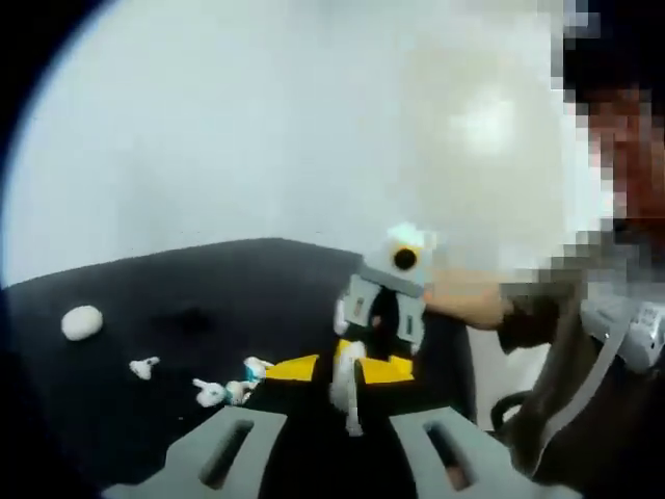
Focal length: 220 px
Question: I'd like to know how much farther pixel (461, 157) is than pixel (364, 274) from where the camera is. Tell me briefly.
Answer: My estimate is 0.319 metres.

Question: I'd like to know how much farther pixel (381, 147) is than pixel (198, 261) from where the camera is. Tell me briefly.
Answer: My estimate is 0.221 metres.

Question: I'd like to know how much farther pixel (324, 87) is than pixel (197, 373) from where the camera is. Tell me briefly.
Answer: My estimate is 0.511 metres.

